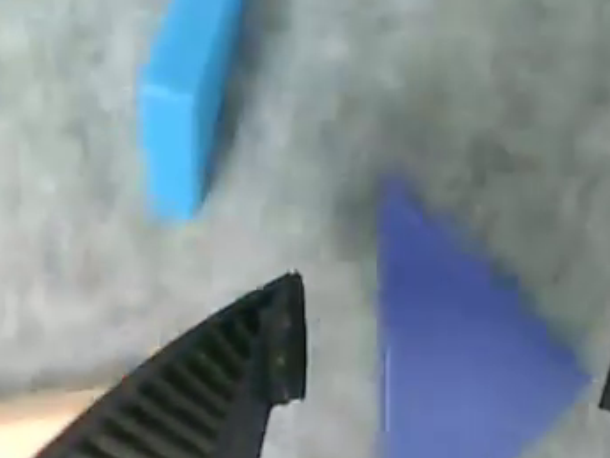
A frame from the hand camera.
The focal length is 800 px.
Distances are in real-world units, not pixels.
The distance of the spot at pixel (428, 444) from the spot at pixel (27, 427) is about three inches.
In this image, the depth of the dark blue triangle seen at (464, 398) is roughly five inches.
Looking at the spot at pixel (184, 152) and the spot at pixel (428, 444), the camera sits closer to the spot at pixel (184, 152).
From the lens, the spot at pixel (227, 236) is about five inches away.
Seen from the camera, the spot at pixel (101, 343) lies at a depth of six inches.
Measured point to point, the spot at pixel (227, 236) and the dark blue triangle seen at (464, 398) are two inches apart.
